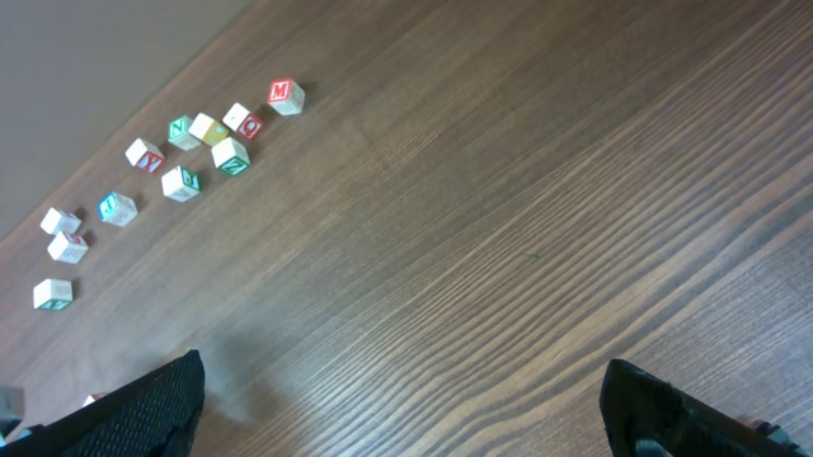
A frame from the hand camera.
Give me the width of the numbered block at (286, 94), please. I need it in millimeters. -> 41 millimeters
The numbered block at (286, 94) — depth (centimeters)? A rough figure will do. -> 48 centimeters
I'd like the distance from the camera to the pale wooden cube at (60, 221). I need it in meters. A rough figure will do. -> 0.56 meters
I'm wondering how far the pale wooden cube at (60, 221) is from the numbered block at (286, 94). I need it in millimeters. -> 375 millimeters
